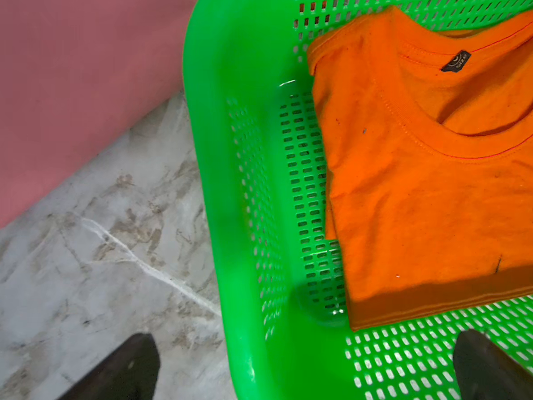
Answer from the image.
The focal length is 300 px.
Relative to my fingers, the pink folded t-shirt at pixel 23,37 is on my left.
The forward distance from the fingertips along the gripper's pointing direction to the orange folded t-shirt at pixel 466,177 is 144 millimeters.
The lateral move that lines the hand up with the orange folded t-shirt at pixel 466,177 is 121 millimeters right.
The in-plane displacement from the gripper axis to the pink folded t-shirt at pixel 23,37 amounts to 220 millimeters left and 72 millimeters up.
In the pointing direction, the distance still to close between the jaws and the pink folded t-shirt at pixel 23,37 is 189 millimeters.
